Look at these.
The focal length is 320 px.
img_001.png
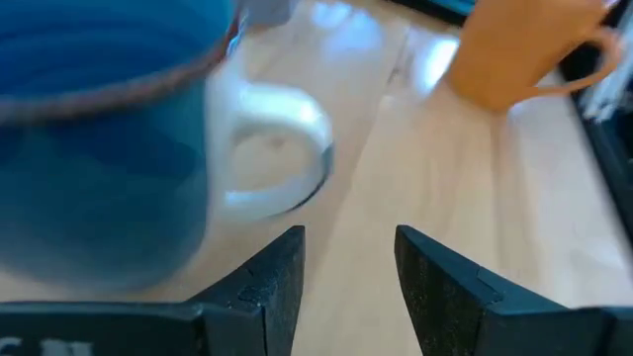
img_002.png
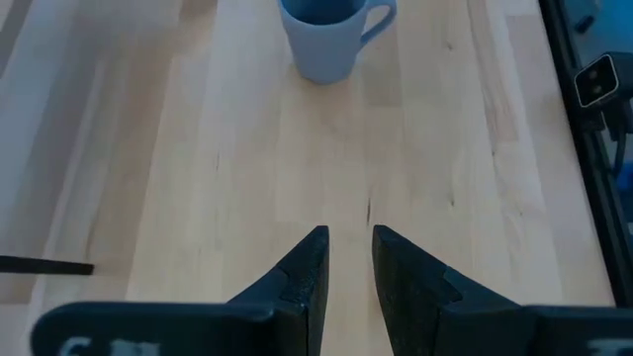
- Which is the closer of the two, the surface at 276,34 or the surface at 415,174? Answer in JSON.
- {"answer": "surface at 415,174"}
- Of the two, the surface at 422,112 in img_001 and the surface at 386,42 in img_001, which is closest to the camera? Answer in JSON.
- {"answer": "surface at 422,112 in img_001"}
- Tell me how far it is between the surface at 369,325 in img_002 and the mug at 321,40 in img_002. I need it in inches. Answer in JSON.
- {"answer_in": 10.9}
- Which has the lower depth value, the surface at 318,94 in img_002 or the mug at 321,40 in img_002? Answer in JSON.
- {"answer": "mug at 321,40 in img_002"}
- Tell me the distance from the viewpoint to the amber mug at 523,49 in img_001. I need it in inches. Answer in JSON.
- {"answer_in": 9.5}
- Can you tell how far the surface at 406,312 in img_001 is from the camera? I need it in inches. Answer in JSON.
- {"answer_in": 5.9}
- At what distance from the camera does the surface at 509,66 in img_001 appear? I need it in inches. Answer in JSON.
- {"answer_in": 9.9}
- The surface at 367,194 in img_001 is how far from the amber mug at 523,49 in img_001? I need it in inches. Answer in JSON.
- {"answer_in": 6.8}
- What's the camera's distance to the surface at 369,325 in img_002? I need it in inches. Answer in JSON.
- {"answer_in": 11.8}
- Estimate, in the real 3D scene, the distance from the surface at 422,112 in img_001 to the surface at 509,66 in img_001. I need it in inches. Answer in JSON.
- {"answer_in": 3.0}
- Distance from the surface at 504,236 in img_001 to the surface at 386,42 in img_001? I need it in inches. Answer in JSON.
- {"answer_in": 9.2}
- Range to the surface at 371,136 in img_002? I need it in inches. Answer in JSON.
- {"answer_in": 14.2}
